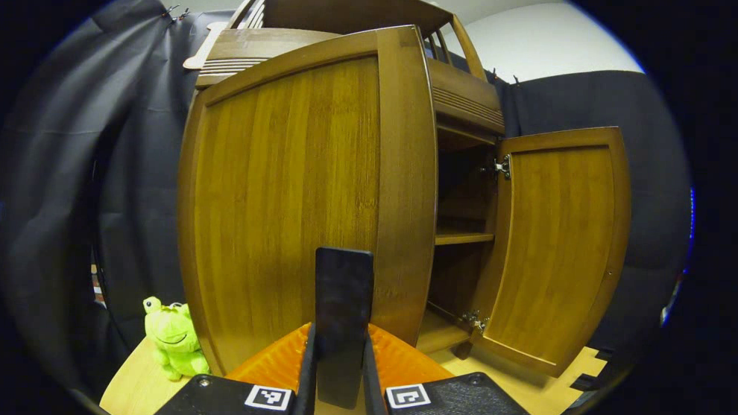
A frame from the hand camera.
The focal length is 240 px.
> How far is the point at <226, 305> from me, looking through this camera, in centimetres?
17 cm
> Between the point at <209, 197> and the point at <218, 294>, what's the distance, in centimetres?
10 cm
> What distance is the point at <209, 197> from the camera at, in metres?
0.17 m
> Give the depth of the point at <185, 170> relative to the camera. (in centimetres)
18 cm
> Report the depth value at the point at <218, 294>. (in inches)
7 in
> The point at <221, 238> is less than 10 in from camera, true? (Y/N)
Y
